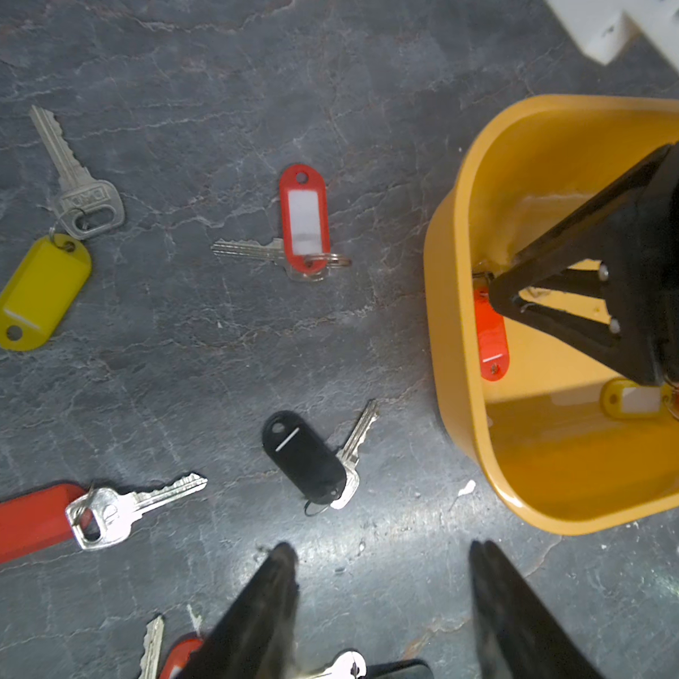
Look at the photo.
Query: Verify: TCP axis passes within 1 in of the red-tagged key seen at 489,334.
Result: No
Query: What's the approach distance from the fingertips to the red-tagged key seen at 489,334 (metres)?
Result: 0.121 m
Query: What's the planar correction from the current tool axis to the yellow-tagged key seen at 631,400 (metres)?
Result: Right by 0.153 m, down by 0.047 m
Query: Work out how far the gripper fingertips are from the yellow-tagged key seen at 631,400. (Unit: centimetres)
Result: 20.6 cm
